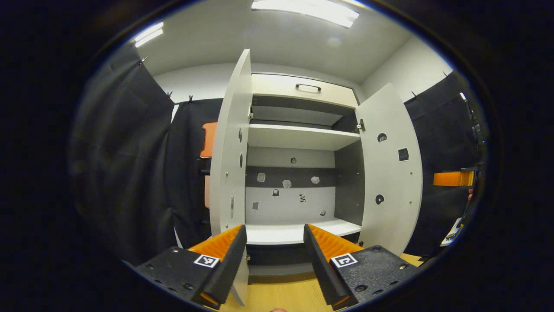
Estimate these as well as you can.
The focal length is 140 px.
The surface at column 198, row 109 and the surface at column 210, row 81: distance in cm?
40.9
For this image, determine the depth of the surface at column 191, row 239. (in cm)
53.3
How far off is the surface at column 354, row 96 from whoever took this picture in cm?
29.6
